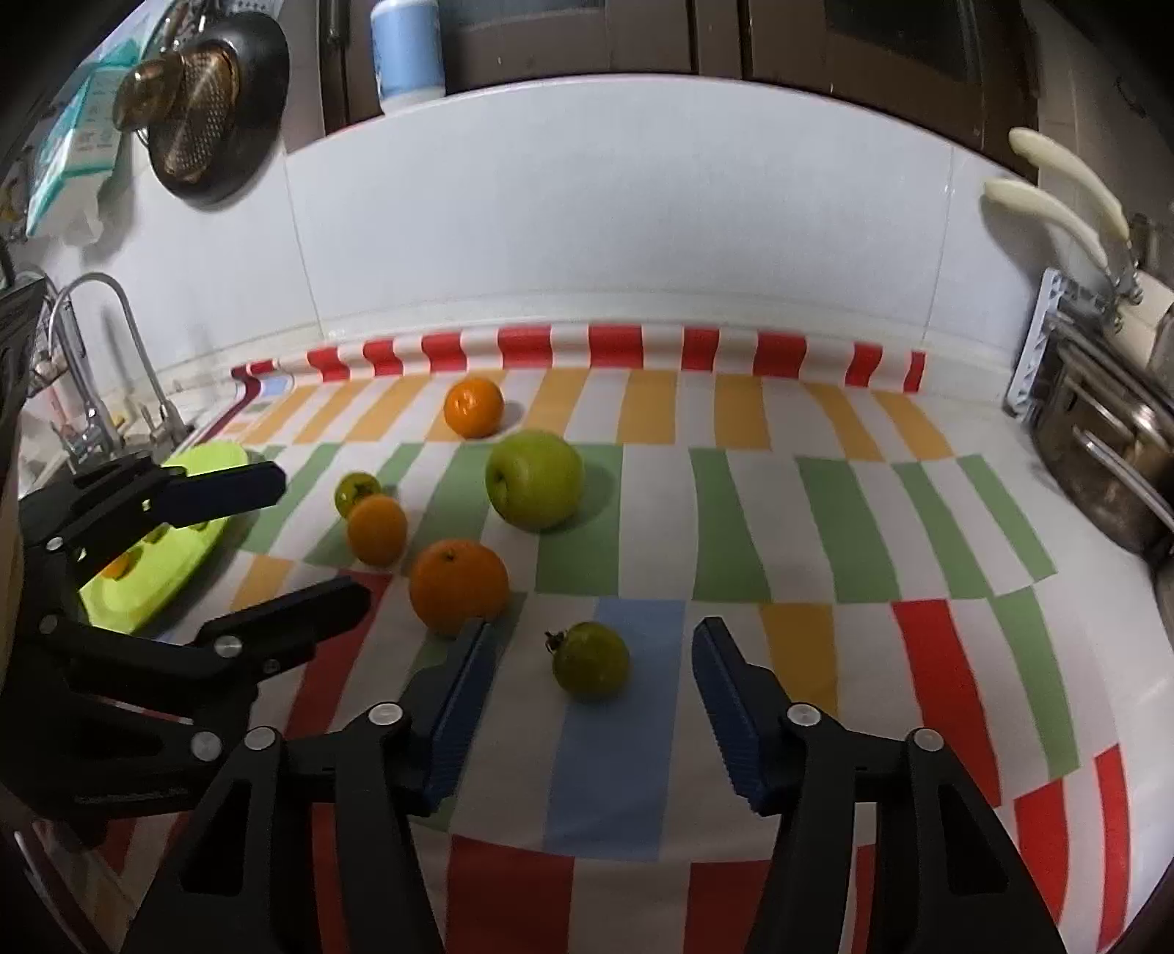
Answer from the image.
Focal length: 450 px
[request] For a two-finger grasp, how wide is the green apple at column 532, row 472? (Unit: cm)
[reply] Edge to edge, the green apple at column 532, row 472 spans 4.8cm.
